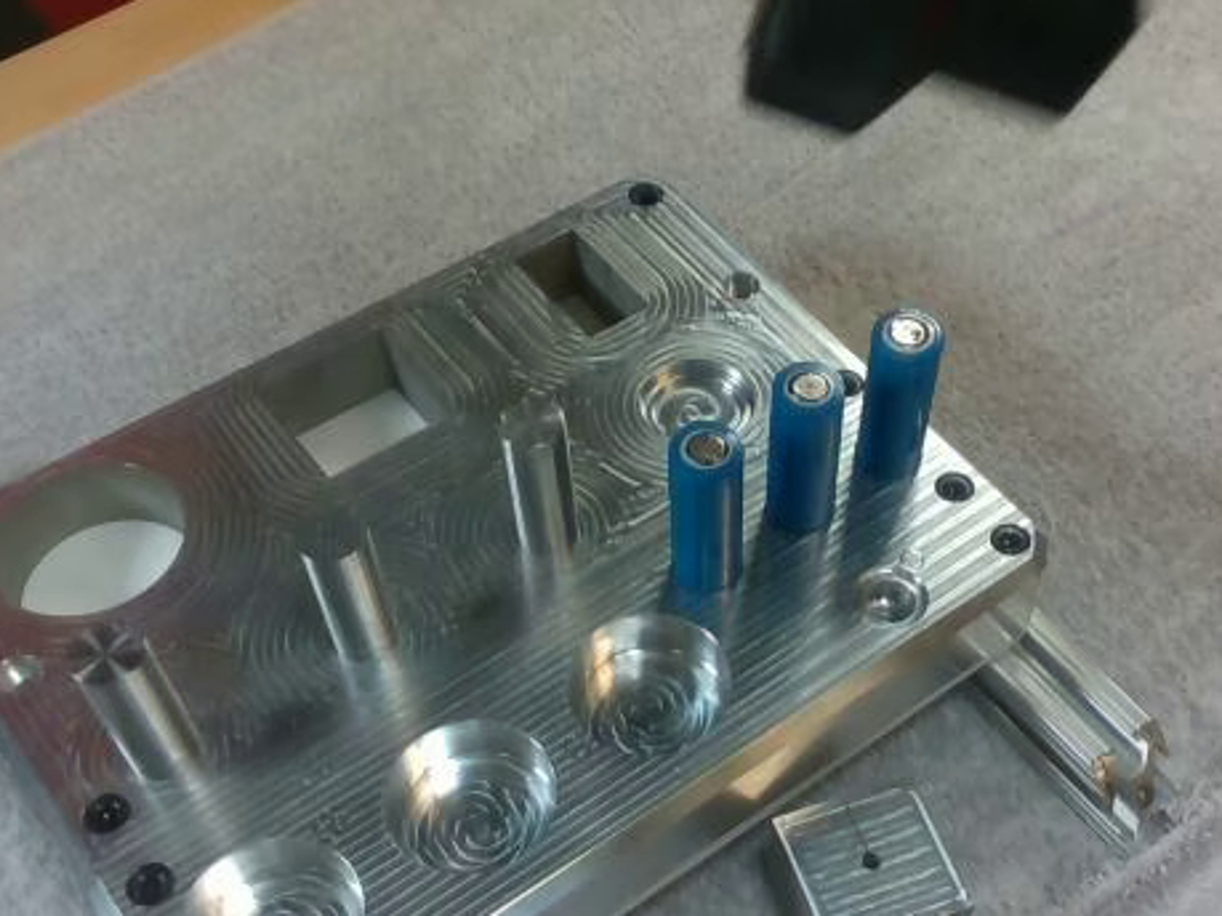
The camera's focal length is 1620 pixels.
The width of the cylinder near (802, 390) is 0.017 metres.
